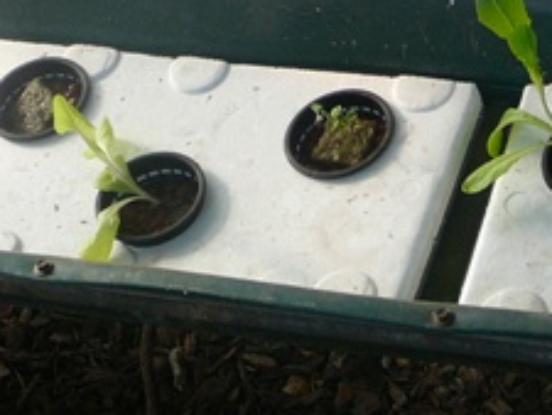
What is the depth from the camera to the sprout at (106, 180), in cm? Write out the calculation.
Opposite edges: (62, 94), (95, 263)
Physical size parallel to the image plane ≈ 11.2 cm
Apparent size = √((95 − 62)² + (263 − 94)²) = 172 px
Focal length ≈ 2130 px
Depth = focal length × physical size ÷ apparent size = 2130 × 11.2 ÷ 172 = 138.7 cm
